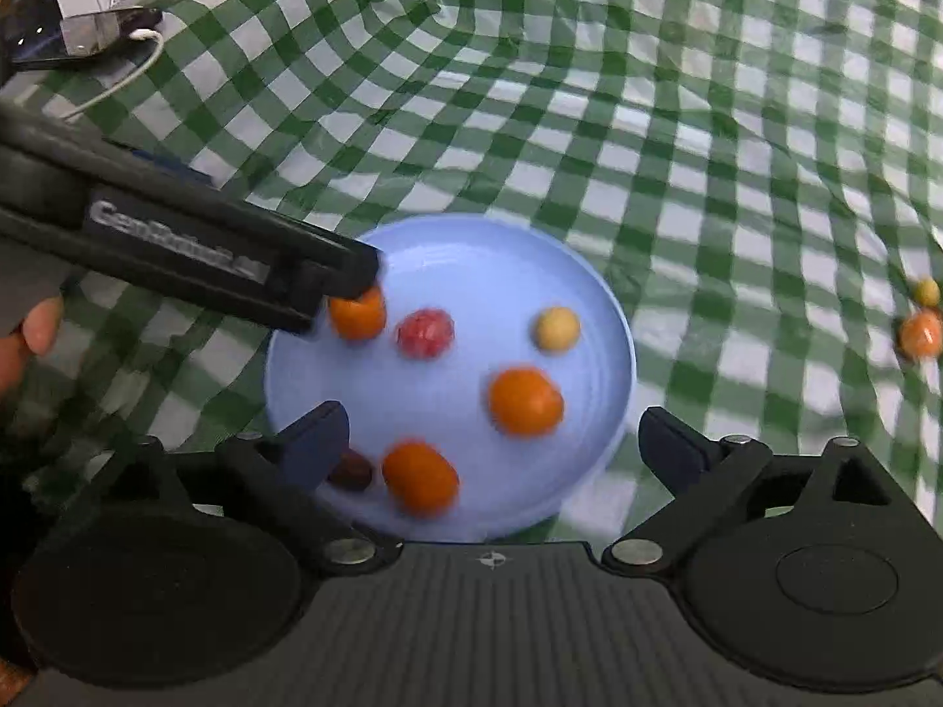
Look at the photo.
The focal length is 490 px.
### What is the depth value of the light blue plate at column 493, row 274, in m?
approx. 0.311m

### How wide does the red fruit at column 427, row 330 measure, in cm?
approx. 3.2cm

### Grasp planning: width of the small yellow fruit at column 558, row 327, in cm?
approx. 2.6cm

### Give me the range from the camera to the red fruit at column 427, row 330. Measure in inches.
approx. 10.3in

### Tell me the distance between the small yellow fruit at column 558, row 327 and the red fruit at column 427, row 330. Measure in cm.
approx. 7.3cm

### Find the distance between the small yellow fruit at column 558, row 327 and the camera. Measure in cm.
approx. 27.3cm

